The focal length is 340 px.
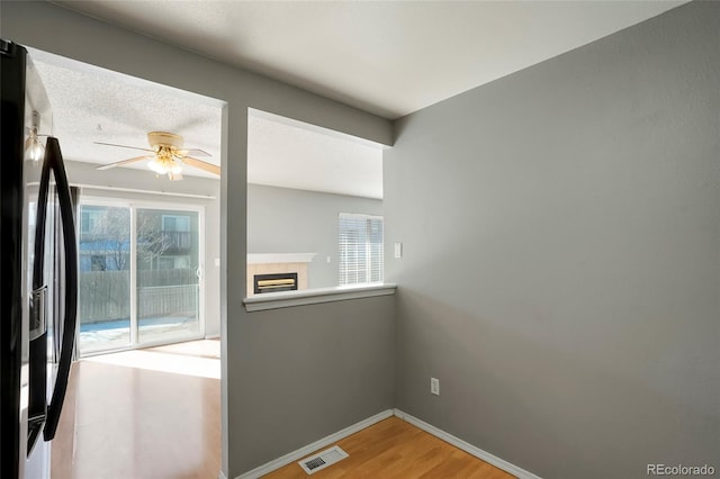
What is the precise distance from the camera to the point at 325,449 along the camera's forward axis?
2.25m

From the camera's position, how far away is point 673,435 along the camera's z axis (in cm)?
150

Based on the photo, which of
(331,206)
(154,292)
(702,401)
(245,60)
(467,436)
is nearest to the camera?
(702,401)

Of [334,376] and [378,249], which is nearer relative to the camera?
[334,376]

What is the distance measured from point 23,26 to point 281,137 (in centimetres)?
195

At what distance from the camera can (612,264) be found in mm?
1688

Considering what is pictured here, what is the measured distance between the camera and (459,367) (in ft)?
7.58

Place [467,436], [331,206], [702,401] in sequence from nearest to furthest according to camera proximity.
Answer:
1. [702,401]
2. [467,436]
3. [331,206]

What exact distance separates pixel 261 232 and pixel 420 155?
3772mm

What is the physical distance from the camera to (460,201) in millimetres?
2314

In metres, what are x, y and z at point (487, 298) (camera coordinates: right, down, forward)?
(0.81, 0.38, 2.17)

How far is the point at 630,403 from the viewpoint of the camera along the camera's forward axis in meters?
1.63

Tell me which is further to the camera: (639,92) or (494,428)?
(494,428)

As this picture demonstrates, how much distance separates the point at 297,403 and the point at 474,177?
186 cm

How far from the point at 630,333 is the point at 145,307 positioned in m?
5.37

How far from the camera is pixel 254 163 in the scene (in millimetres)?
4207

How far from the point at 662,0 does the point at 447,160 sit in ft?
4.11

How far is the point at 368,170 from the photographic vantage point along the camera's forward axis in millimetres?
4605

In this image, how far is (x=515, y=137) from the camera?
205 centimetres

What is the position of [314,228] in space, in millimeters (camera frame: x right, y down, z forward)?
(-842, -198, 6309)

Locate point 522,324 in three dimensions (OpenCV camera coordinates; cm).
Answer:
(96, 50, 201)

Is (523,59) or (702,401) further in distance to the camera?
(523,59)

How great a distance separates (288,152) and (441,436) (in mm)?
2999
